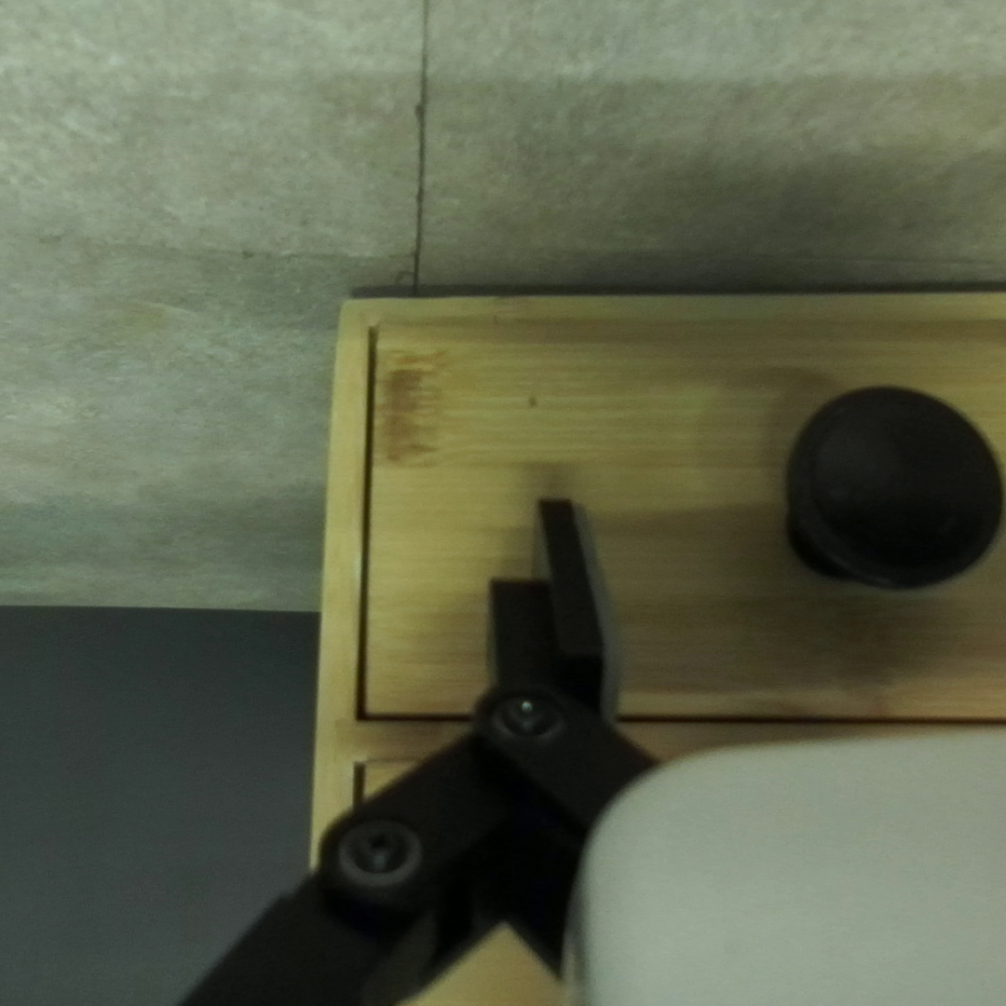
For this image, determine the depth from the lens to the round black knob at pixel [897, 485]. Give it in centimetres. About 15.4 centimetres
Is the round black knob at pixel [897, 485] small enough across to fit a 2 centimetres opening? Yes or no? No
